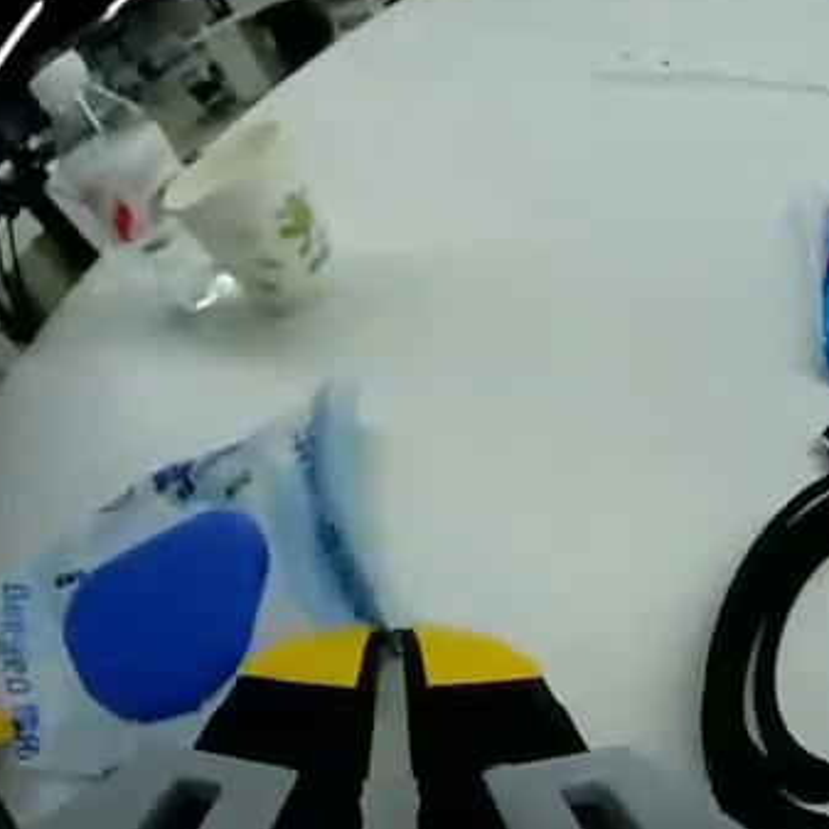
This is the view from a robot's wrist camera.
Looking at the bag at (225, 554) and the paper cup, the camera sits closer to the bag.
The paper cup measures 55 mm across.
